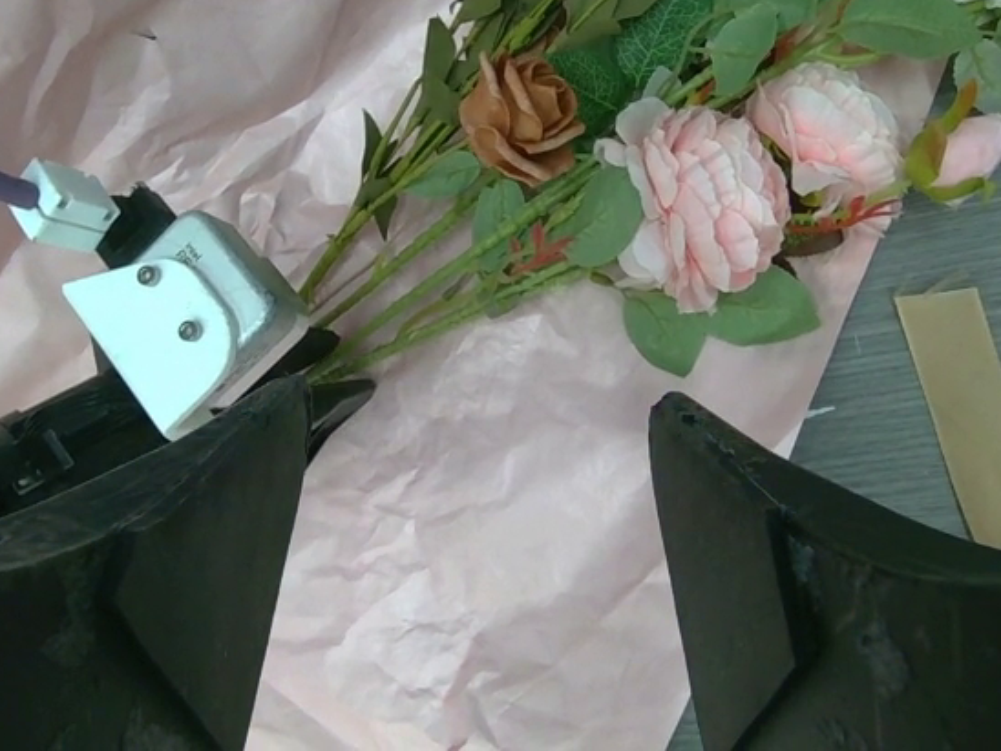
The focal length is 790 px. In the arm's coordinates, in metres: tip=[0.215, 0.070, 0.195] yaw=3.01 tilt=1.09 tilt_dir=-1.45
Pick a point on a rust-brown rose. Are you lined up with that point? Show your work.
Rust-brown rose: at (521, 125)
Going straight down, the gripper lands at: (674, 421)
Offset right in the picture ~ -0.031 m
Offset up in the picture ~ 0.097 m
Picture right, in the arm's axes = (cos(yaw), sin(yaw)) = (cos(3.01), sin(3.01)) = (-0.991, 0.131)
Picture up, in the arm's axes = (-sin(yaw), cos(yaw)) = (-0.131, -0.991)
Move = offset right * picture right + offset up * picture up = -0.031 * (-0.991, 0.131) + 0.097 * (-0.131, -0.991) = (0.018, -0.100) m
Target = tip + move = (0.215, 0.070) + (0.018, -0.100) = (0.233, -0.030) m
Distance to move = sqrt(0.018**2 + (-0.100)**2) = 0.102 m
Lined up (within 0.02 m)? 0.102 >= 0.02, so no
